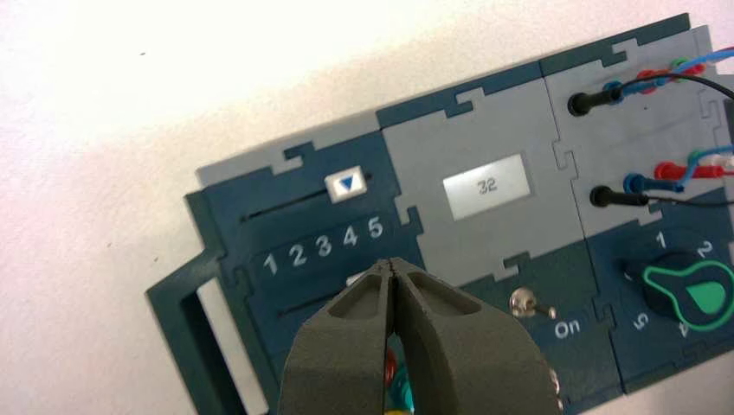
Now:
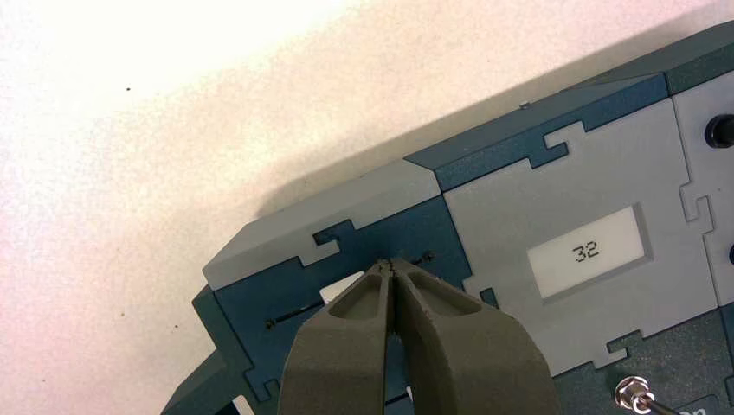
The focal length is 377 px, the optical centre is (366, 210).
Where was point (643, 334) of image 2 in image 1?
[531, 255]
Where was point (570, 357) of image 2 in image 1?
[476, 269]
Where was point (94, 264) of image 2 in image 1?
[90, 198]
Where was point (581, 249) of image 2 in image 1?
[483, 183]
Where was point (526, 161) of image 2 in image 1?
[443, 111]
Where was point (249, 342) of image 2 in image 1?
[226, 233]
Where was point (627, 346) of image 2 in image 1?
[519, 264]
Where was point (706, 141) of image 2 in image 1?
[569, 111]
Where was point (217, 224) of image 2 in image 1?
hidden
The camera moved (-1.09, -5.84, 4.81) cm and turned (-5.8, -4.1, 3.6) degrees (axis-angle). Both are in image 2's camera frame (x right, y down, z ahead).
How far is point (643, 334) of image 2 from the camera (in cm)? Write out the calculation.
In image 1: (531, 255)
Lens distortion: small
Without the rotation = (531, 255) rotated by (5.8, 4.1, -3.6) degrees = (565, 206)
Parallax in y = 206 − 334 = -128 px
Pixels from centre = 206 − 210 = -4 px
Depth = (focal length × move down − pixels from centre × move ahead) ÷ parallax = (377 × (-5.84) − (-4) × 4.81) ÷ (-128) = (-2201.68 − (-19.24)) ÷ (-128) = -2182.44 ÷ (-128) = 17.1 cm
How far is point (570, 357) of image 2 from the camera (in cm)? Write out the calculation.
In image 1: (476, 269)
Lens distortion: small
Without the rotation = (476, 269) rotated by (5.8, 4.1, -3.6) degrees = (507, 223)
Parallax in y = 223 − 357 = -134 px
Pixels from centre = 223 − 210 = 13 px
Depth = (focal length × move down − pixels from centre × move ahead) ÷ parallax = (377 × (-5.84) − 13 × 4.81) ÷ (-134) = (-2201.68 − 62.53) ÷ (-134) = -2264.21 ÷ (-134) = 16.9 cm
